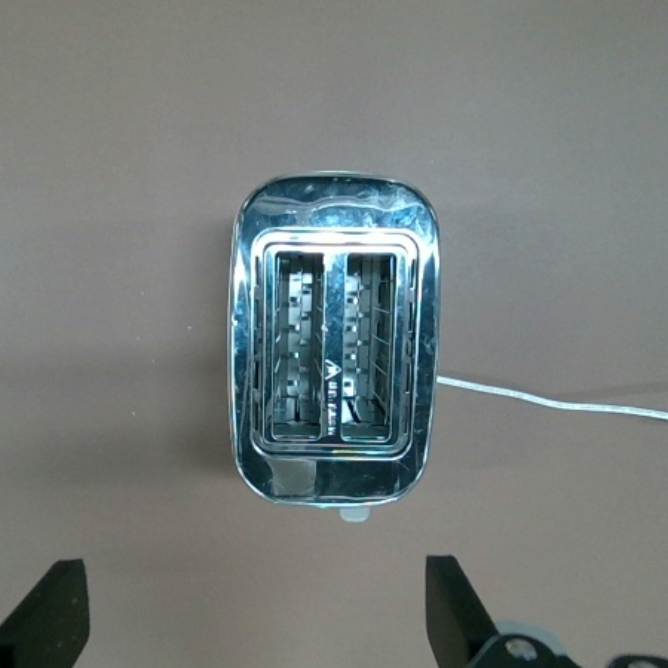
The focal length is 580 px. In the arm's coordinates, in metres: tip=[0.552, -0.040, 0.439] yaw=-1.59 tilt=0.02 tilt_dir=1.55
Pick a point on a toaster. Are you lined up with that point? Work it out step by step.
Toaster: at (334, 358)
Spot straight below the gripper: (287, 384)
Offset right in the image ≈ 0.036 m
Offset up in the image ≈ 0.029 m
Image right, in the arm's axes = (cos(yaw), sin(yaw)) = (cos(-1.59), sin(-1.59)) = (-0.019, -1.000)
Image up, in the arm's axes = (-sin(yaw), cos(yaw)) = (1.000, -0.019)
Move = offset right * image right + offset up * image up = 0.036 * (-0.019, -1.000) + 0.029 * (1.000, -0.019) = (0.028, -0.037) m
Goal = tip + move = (0.552, -0.040) + (0.028, -0.037) = (0.580, -0.077) m
Distance to move = sqrt(0.028^2 + (-0.037)^2) = 0.046 m
Lined up (within 0.02 m)? 0.046 >= 0.02, so no
